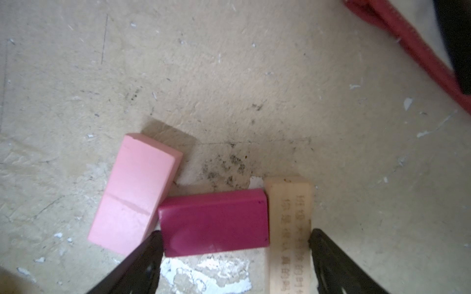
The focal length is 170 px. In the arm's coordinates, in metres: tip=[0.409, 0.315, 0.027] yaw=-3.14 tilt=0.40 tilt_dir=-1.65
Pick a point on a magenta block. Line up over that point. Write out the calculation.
Magenta block: at (214, 221)
Going straight down, the gripper lands at: (233, 240)
Offset right in the picture: about -0.010 m
Offset up in the picture: about 0.011 m
Picture right, in the arm's axes = (cos(yaw), sin(yaw)) = (cos(-3.14), sin(-3.14)) = (-1.000, -0.002)
Picture up, in the arm's axes = (-sin(yaw), cos(yaw)) = (0.002, -1.000)
Move = offset right * picture right + offset up * picture up = -0.010 * (-1.000, -0.002) + 0.011 * (0.002, -1.000) = (0.010, -0.011) m
New position = tip + move = (0.409, 0.315) + (0.010, -0.011) = (0.419, 0.304) m
Length of the move = sqrt(0.010^2 + (-0.011)^2) = 0.015 m
Lined up already (within 0.02 m)? 0.015 < 0.02, so yes
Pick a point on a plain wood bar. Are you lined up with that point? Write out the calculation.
Plain wood bar: at (290, 218)
Going straight down, the gripper lands at: (233, 240)
Offset right in the picture: about 0.033 m
Offset up in the picture: about 0.011 m
Picture right, in the arm's axes = (cos(yaw), sin(yaw)) = (cos(-3.14), sin(-3.14)) = (-1.000, -0.002)
Picture up, in the arm's axes = (-sin(yaw), cos(yaw)) = (0.002, -1.000)
Move = offset right * picture right + offset up * picture up = 0.033 * (-1.000, -0.002) + 0.011 * (0.002, -1.000) = (-0.033, -0.011) m
New position = tip + move = (0.409, 0.315) + (-0.033, -0.011) = (0.376, 0.304) m
Length of the move = sqrt((-0.033)^2 + (-0.011)^2) = 0.035 m
Lined up (within 0.02 m)? 0.035 >= 0.02, so no
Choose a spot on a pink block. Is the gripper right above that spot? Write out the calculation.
Pink block: at (135, 190)
Going straight down, the gripper lands at: (233, 240)
Offset right in the picture: about -0.053 m
Offset up in the picture: about 0.029 m
Picture right, in the arm's axes = (cos(yaw), sin(yaw)) = (cos(-3.14), sin(-3.14)) = (-1.000, -0.002)
Picture up, in the arm's axes = (-sin(yaw), cos(yaw)) = (0.002, -1.000)
Move = offset right * picture right + offset up * picture up = -0.053 * (-1.000, -0.002) + 0.029 * (0.002, -1.000) = (0.053, -0.029) m
New position = tip + move = (0.409, 0.315) + (0.053, -0.029) = (0.462, 0.286) m
Length of the move = sqrt(0.053^2 + (-0.029)^2) = 0.060 m
Lined up (within 0.02 m)? 0.060 >= 0.02, so no
